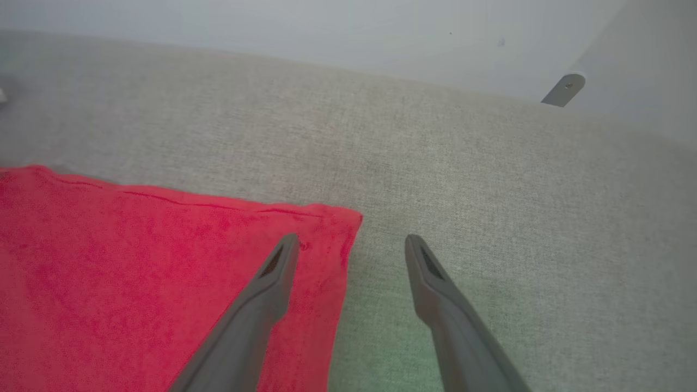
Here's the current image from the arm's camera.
Quick one: depth of pixel (201,91)? -> 20.7 cm
What's the distance to pixel (343,23) from the camera position? -> 33.7 cm
What's the distance from my viewpoint to pixel (302,192)? -> 16.7 cm
